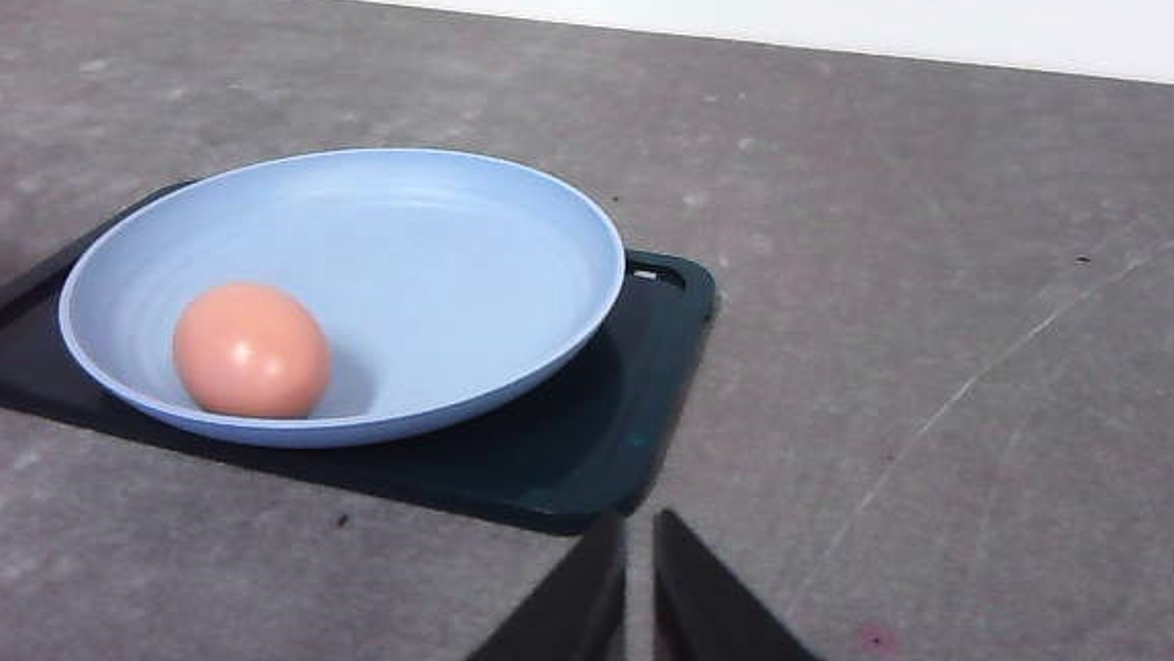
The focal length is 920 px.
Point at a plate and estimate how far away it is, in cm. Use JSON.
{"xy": [457, 272], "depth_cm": 38.2}
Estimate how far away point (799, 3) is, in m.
0.674
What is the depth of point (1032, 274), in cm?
42.1
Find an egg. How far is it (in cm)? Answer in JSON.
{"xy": [253, 358], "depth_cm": 27.7}
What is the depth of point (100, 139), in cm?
49.8
